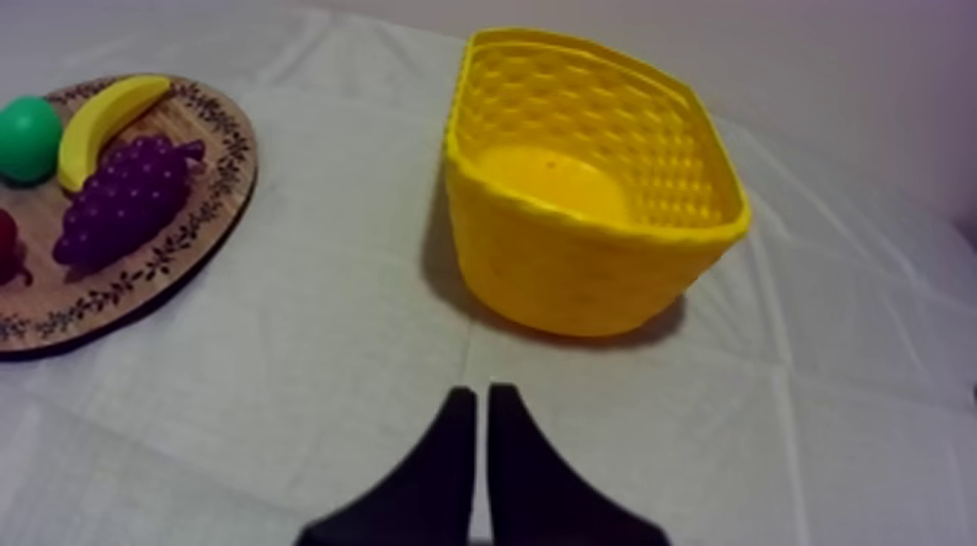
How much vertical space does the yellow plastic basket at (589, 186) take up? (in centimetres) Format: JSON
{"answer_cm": 10}
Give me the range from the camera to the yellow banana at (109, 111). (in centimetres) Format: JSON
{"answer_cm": 35}
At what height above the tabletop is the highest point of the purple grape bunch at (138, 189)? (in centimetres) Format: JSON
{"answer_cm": 5}
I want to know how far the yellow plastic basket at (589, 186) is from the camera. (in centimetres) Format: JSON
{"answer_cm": 45}
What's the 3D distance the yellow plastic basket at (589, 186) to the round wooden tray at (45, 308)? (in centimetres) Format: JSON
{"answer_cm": 40}
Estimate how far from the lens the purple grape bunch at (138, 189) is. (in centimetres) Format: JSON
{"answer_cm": 29}
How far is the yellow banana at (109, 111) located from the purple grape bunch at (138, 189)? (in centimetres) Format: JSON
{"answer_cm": 13}
